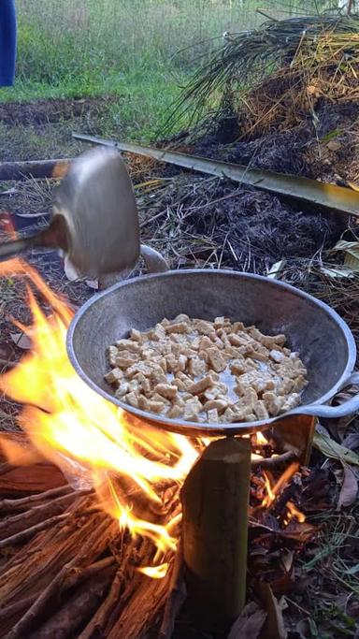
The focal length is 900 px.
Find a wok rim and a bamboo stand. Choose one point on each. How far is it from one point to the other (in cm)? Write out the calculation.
Wok rim: at (204, 426), depth ~ 106.0 cm
Bamboo stand: at (217, 532), depth ~ 113.9 cm
Offset across the image ~ 14.6 cm
Depth offset = 113.9 - 106.0 = 7.9 cm
Distance = sqrt(offset across the image**2 + depth offset**2) = sqrt(14.6**2 + 7.9**2) = 16.6 cm
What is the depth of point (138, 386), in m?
1.27
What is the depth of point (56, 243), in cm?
108.2
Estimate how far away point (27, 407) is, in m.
1.56
